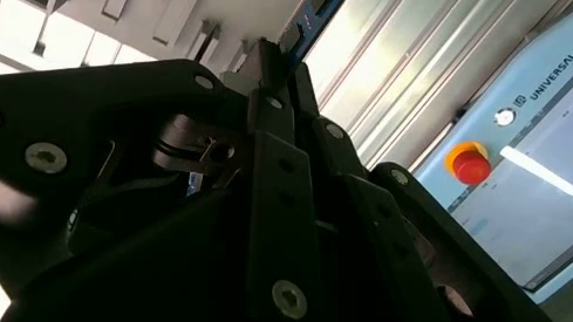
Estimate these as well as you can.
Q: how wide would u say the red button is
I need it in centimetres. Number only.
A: 3.0
